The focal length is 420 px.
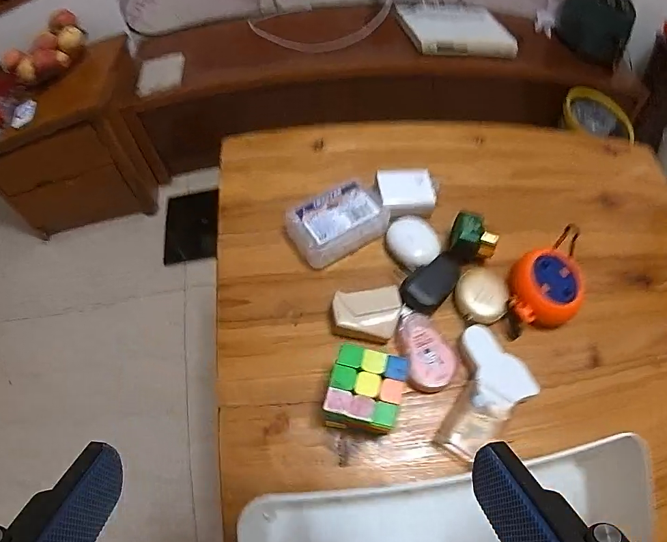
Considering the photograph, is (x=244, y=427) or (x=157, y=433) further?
(x=157, y=433)

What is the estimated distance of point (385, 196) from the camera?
40.9 centimetres

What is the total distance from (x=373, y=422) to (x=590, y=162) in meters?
0.466

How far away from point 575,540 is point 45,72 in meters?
1.275

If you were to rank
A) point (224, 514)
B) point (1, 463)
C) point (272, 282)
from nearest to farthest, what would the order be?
1. point (224, 514)
2. point (272, 282)
3. point (1, 463)

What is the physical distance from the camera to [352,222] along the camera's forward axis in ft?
1.269

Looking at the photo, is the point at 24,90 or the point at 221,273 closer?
the point at 221,273

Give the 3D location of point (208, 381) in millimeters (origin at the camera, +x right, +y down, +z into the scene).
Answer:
(-309, 271, 983)

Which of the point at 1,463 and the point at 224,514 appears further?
the point at 1,463

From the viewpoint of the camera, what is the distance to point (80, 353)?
1.013 metres

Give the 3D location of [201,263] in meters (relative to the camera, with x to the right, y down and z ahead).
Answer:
(-0.370, -0.025, 1.146)

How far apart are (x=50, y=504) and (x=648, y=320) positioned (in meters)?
0.530

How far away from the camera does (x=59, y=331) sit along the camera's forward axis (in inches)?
41.19

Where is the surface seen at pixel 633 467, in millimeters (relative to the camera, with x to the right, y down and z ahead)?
(247, 144, 246)

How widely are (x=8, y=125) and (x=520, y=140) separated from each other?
113.7 centimetres

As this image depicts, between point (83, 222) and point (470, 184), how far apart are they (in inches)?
48.22

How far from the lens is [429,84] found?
43.36 inches

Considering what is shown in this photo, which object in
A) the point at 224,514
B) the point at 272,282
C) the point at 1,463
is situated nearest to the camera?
the point at 224,514

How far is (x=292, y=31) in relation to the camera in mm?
1115

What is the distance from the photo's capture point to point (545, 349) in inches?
14.36

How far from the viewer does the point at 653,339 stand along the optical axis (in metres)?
0.371

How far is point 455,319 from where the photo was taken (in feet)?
1.239

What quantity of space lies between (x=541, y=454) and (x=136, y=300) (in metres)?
1.079
